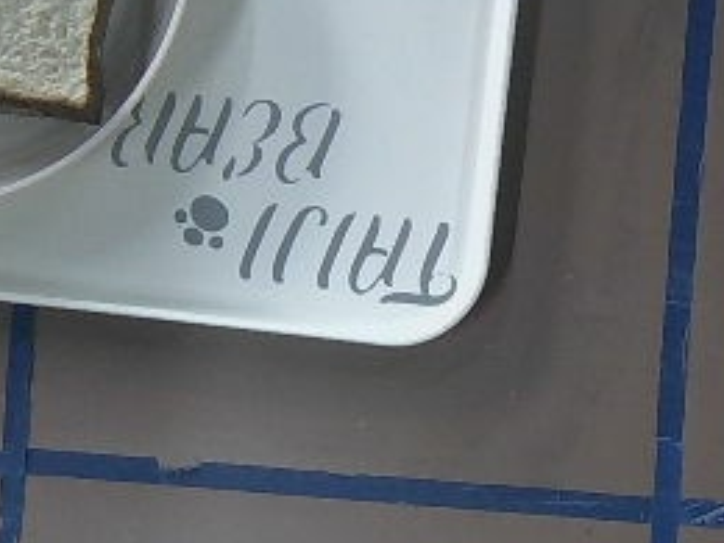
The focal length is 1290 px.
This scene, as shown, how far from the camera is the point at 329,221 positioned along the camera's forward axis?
1.599 ft

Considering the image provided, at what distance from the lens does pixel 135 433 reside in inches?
19.52

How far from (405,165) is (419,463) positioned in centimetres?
11.0

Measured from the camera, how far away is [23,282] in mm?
508

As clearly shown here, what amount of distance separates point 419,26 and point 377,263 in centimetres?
8.9

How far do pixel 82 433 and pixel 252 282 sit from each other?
85 millimetres

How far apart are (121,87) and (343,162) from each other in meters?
0.086

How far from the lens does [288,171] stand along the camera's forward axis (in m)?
0.492

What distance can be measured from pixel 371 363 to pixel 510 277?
6.1 cm

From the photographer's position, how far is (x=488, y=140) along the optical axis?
0.471 m

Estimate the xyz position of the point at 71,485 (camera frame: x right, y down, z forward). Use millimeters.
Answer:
(-107, 80, 498)

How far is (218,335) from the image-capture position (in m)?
0.493

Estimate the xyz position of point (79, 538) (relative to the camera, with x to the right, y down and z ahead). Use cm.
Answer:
(-10.4, 10.0, 49.6)

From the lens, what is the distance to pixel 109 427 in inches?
19.60

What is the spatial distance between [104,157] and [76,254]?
0.124ft

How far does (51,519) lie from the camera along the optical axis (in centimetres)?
49.9

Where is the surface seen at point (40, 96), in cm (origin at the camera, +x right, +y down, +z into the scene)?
(-10.8, -5.9, 46.9)

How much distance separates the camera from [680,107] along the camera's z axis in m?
0.465
